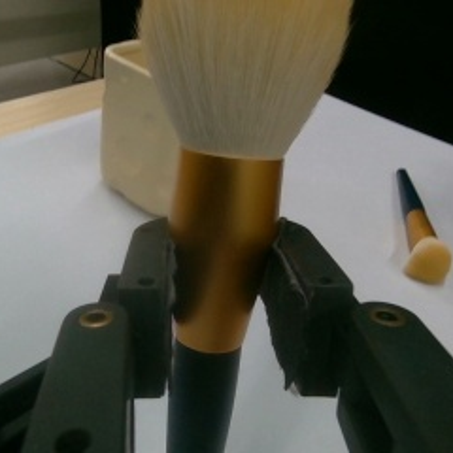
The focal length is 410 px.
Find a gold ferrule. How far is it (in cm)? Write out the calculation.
Pixel: (225, 210)
Opposite edges: (209, 352), (229, 159)
Size in the image = sqrt((229 - 209)^2 + (352 - 159)^2) = 194 px
Real size ≈ 4.1 cm
Depth = focal length * real size / size in the image = 410 * 4.1 / 194 = 8.7 cm
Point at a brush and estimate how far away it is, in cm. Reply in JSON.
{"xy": [427, 265], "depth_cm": 30.6}
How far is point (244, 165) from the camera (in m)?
0.079
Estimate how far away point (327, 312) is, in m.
0.070
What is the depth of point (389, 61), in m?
0.808
